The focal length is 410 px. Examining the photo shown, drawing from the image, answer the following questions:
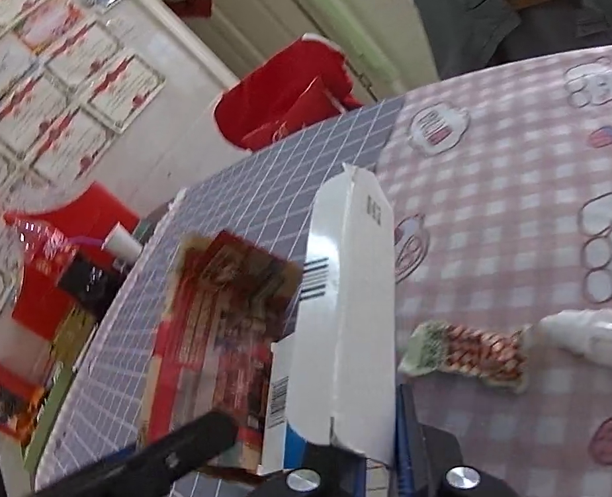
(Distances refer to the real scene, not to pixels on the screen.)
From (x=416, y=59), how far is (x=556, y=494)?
2354 mm

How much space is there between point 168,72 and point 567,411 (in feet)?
5.075

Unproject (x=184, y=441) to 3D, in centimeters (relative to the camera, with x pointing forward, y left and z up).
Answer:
(14.6, 5.2, -7.5)

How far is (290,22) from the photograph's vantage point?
6.785 ft

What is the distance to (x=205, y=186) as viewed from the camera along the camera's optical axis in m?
0.843

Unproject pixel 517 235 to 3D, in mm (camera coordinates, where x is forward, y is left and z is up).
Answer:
(223, -126, 11)

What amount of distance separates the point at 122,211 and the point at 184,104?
55.7cm

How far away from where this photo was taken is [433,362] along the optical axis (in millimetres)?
203

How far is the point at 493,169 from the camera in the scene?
0.895 ft

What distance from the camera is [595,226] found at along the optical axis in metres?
0.185

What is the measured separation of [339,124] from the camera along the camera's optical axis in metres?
0.539

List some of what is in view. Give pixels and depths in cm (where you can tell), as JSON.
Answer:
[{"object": "bag", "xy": [225, 337], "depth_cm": 28.6}, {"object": "carton", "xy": [351, 317]}, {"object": "red-and-white snack wrapper", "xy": [468, 351], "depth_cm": 18.9}, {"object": "white bottle", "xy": [602, 341], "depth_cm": 12.7}]

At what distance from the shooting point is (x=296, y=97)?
1032 mm

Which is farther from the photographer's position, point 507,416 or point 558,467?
point 507,416

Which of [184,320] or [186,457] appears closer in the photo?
[186,457]

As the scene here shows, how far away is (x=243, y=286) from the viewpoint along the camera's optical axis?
12.47 inches

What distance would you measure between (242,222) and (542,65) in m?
0.404

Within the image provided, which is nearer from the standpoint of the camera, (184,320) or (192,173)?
(184,320)
